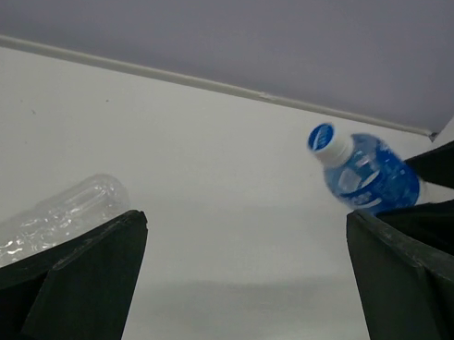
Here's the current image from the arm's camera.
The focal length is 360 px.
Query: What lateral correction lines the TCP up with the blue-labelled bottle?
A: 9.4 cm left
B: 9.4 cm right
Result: B
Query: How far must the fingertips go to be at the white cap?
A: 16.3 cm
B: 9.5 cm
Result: A
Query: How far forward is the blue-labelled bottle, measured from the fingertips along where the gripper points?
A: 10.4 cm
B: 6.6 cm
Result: A
